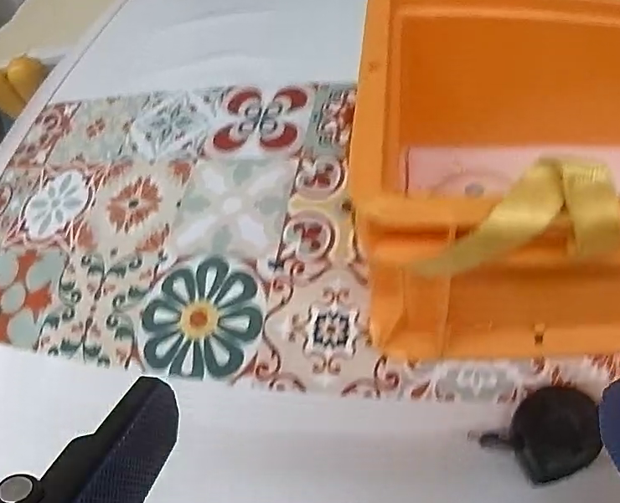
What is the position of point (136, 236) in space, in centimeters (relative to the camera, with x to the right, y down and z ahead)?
(-14.0, -1.1, 40.0)

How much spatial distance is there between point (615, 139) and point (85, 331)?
43.0 centimetres

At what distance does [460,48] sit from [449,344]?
189mm

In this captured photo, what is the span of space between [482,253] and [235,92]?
0.362 meters

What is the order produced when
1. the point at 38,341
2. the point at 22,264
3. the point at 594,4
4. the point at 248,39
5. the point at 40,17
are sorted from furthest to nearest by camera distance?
the point at 40,17 → the point at 248,39 → the point at 22,264 → the point at 38,341 → the point at 594,4

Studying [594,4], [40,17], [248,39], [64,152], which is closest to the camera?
[594,4]

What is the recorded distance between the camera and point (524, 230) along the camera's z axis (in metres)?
0.177

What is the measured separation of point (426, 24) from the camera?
296 mm

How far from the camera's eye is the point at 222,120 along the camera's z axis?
0.462m

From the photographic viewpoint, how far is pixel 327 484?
271 mm

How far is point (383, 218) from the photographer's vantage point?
7.40 inches

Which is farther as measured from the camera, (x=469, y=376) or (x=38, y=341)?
(x=38, y=341)

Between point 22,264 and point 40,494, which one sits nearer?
point 40,494

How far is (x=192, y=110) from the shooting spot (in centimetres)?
47.9

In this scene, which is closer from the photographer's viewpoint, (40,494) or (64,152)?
(40,494)

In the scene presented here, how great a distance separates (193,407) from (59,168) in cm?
29.7

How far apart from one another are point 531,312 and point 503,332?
0.026 metres

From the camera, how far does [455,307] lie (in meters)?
0.266

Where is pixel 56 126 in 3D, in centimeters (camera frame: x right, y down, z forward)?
(-28.6, -13.4, 51.3)

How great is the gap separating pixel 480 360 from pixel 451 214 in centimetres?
14.7

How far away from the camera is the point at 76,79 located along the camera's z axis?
0.564 metres

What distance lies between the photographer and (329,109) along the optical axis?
1.462 ft

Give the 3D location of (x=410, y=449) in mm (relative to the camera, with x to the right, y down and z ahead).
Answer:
(55, 113, 274)
